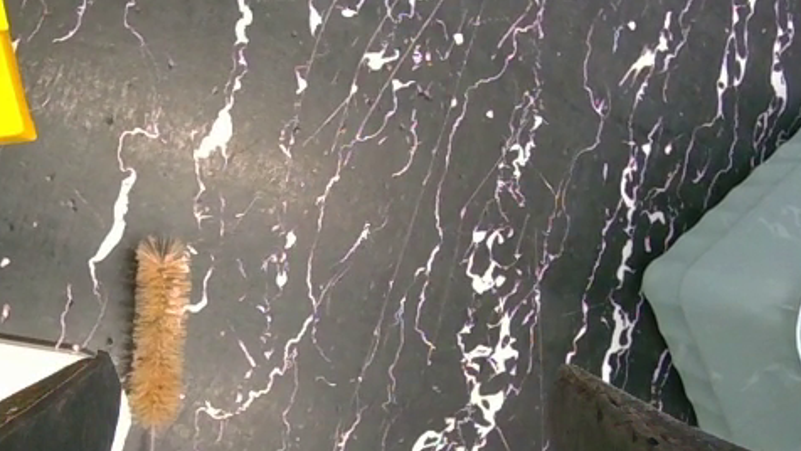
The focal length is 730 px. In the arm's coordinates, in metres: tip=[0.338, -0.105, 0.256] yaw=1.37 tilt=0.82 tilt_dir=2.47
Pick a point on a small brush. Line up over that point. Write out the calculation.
Small brush: pixel (160, 280)
Going straight down, the gripper lands at: (122, 243)
Error right in the image ≈ 0.014 m
Error up in the image ≈ -0.015 m
Image right, in the arm's axes = (cos(yaw), sin(yaw)) = (cos(1.37), sin(1.37)) = (0.199, 0.980)
Image up, in the arm's axes = (-sin(yaw), cos(yaw)) = (-0.980, 0.199)
Move = error right × image right + error up × image up = 0.014 × (0.199, 0.980) + (-0.015) × (-0.980, 0.199) = (0.017, 0.011) m
Target = tip + move = (0.338, -0.105) + (0.017, 0.011) = (0.355, -0.094) m
Distance to move = √(0.017² + 0.011²) = 0.02025 m
Lined up already (within 0.02 m)? 0.02025 ≥ 0.02, so no
